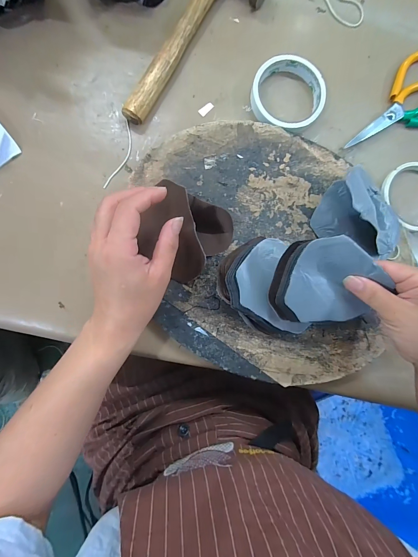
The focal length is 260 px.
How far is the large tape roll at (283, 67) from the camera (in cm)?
32.7
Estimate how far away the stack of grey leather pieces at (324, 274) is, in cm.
26.6
